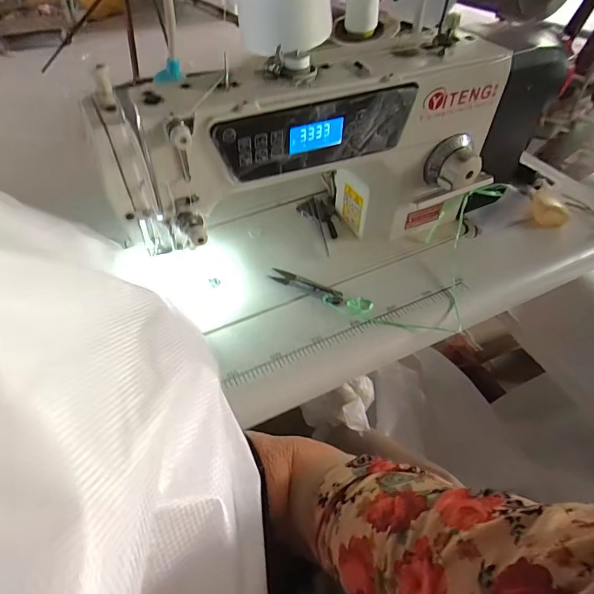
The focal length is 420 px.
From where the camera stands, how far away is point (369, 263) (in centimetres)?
53.7

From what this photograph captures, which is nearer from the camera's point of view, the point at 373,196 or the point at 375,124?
the point at 375,124

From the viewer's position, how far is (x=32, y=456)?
0.142 meters

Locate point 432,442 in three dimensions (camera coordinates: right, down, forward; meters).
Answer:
(0.260, 0.282, 0.807)

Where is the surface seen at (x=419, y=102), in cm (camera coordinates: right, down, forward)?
(11.8, -18.8, 41.5)

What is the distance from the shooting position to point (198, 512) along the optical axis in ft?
0.685

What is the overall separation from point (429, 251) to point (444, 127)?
13.5 centimetres

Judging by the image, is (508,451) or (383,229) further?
(508,451)

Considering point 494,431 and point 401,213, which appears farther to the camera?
point 494,431

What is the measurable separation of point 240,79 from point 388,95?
0.452 feet

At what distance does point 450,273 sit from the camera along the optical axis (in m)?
0.485

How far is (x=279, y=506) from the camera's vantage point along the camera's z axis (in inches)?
9.64

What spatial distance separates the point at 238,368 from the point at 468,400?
531 mm

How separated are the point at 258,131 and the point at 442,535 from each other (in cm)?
32.4

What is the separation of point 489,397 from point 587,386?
436 millimetres

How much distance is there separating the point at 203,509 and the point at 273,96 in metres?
0.325

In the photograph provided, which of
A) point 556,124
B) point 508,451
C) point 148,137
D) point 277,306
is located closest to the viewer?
point 148,137

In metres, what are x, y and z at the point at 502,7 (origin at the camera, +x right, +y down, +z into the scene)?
(0.676, -0.954, 1.439)

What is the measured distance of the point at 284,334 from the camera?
1.489 ft

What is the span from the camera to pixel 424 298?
0.477 meters

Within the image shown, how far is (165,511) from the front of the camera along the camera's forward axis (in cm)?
19.6

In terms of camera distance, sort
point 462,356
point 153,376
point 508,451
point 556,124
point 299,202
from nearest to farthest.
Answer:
point 153,376 < point 299,202 < point 508,451 < point 462,356 < point 556,124

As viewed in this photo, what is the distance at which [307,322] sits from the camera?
1.521 feet
